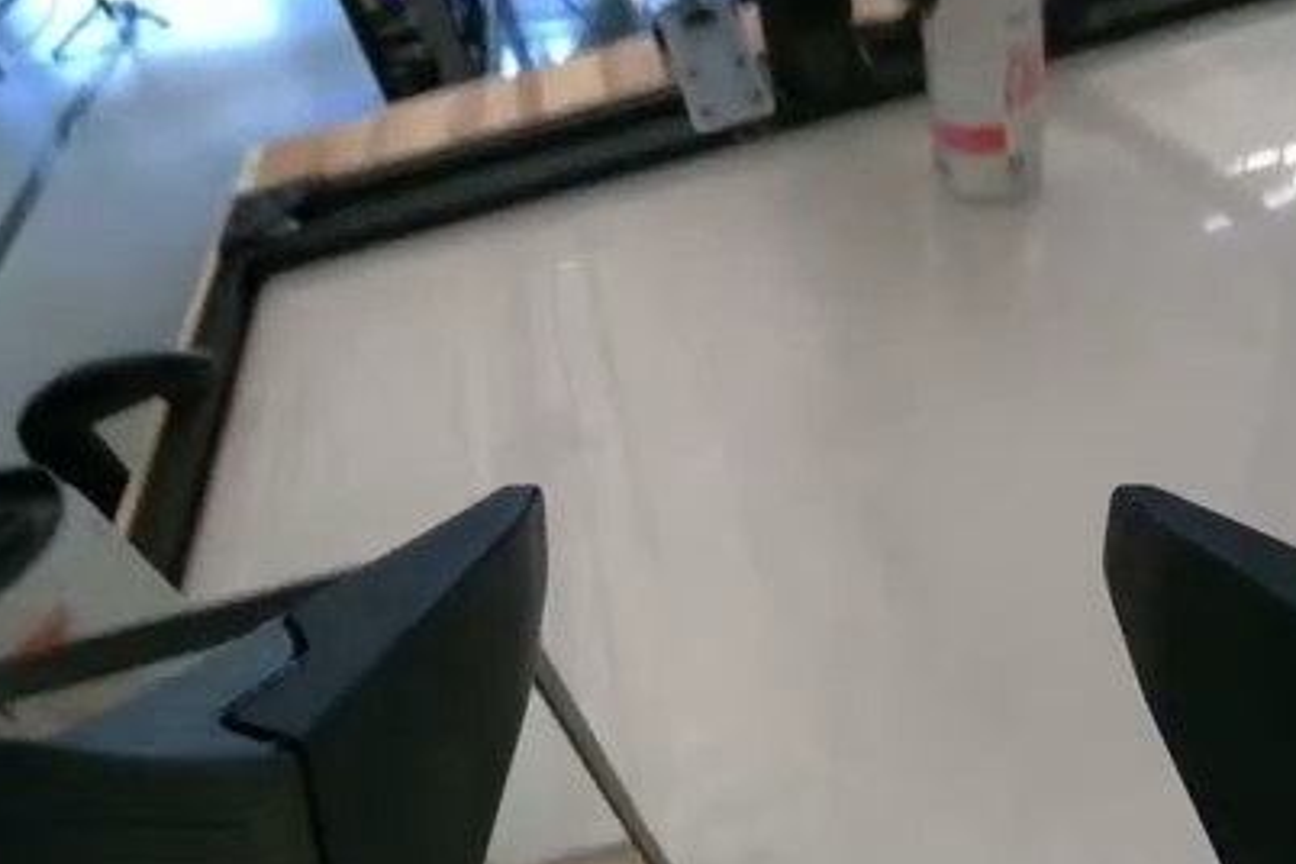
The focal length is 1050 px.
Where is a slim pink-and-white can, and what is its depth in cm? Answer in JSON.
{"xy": [984, 30], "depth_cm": 48.4}
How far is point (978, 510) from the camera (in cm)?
40.5
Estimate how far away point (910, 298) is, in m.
0.505
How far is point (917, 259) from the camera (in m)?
0.525
